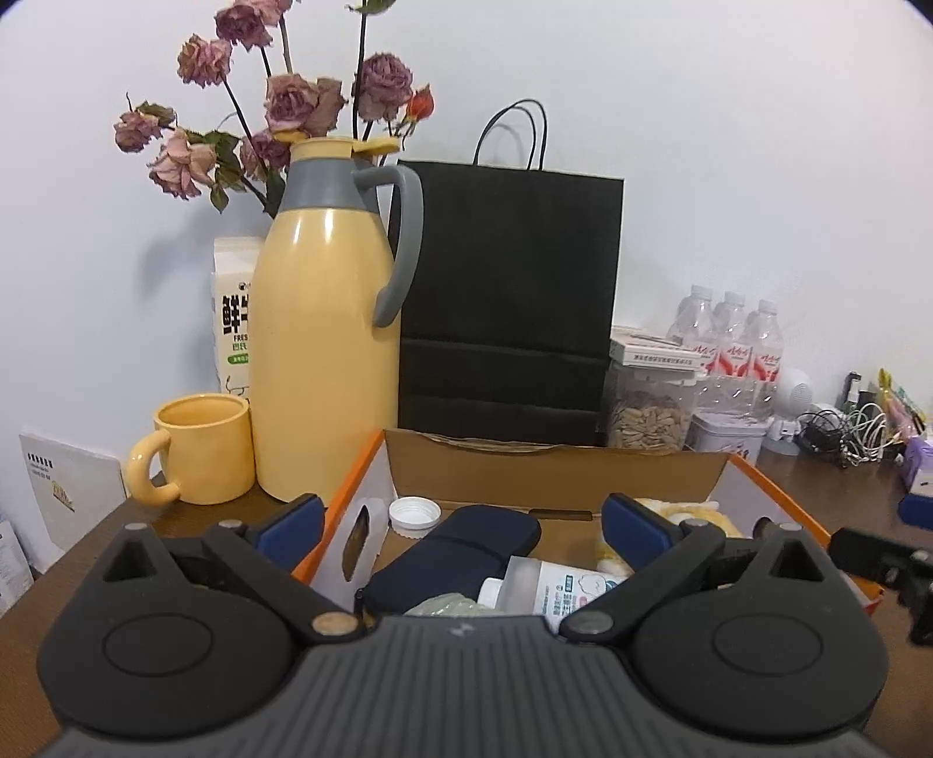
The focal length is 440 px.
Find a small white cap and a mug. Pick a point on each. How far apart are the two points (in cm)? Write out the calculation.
Small white cap: pixel (413, 516), depth: about 33.3 cm
Mug: pixel (202, 438), depth: about 31.7 cm
Gap across the image: about 18.9 cm
Depth gap = 33.3 - 31.7 = 1.6 cm
Total distance = sqrt(gap across the image^2 + depth gap^2) = sqrt(18.9^2 + 1.6^2) = 19.0 cm
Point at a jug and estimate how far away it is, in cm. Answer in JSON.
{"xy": [328, 290], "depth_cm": 31.6}
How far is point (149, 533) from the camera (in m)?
0.08
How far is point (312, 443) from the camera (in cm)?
34.1
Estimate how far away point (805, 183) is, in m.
0.50
